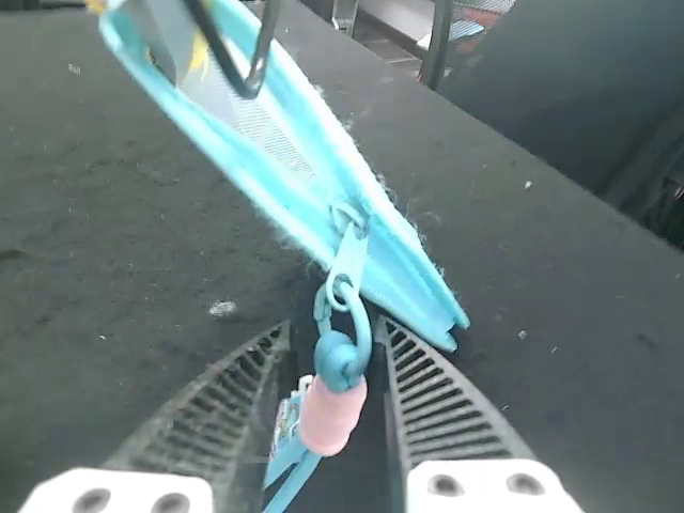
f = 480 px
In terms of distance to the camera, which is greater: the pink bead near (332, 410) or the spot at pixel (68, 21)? The spot at pixel (68, 21).
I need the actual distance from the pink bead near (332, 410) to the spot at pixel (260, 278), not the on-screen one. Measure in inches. 6.8 in.
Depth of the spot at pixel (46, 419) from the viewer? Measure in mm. 219 mm.
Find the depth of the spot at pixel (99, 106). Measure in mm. 397 mm.
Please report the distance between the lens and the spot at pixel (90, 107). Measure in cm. 39.3 cm.
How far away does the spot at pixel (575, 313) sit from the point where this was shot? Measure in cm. 32.2 cm.
